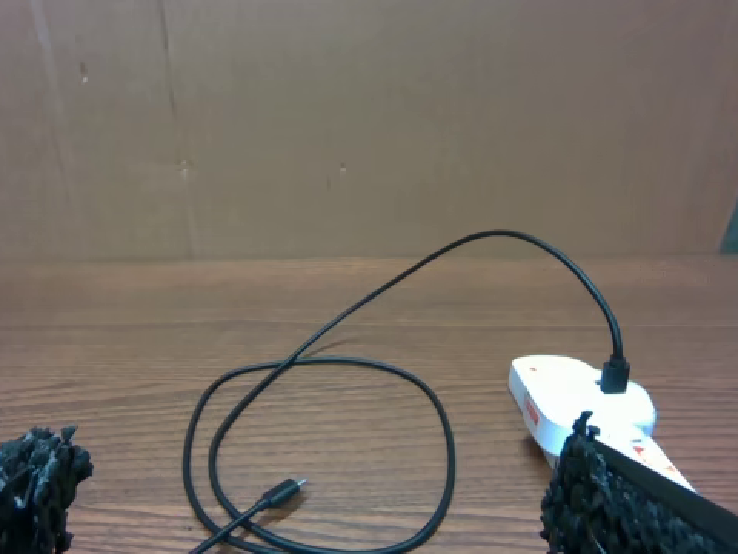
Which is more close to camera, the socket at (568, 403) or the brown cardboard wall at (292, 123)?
the socket

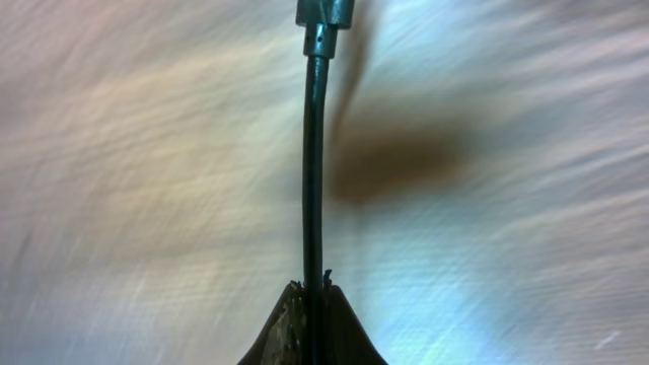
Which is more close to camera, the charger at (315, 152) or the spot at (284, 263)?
the charger at (315, 152)

